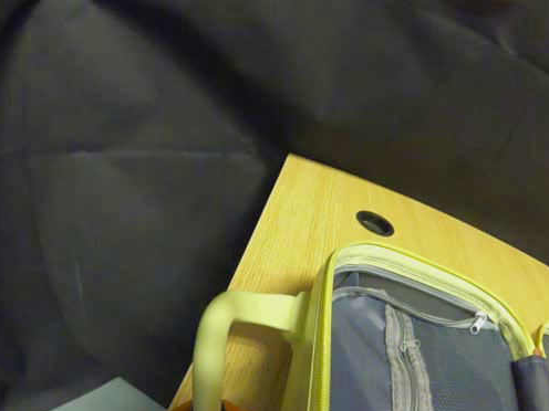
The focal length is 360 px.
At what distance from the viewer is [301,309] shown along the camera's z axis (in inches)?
7.65

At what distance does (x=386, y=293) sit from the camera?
26.4cm

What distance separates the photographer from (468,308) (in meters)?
0.271

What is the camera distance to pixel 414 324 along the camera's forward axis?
25.4cm

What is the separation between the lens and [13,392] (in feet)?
1.297

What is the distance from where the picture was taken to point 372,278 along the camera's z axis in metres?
0.265

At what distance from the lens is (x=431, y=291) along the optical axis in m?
0.268

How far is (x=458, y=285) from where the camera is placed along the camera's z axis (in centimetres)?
26.8
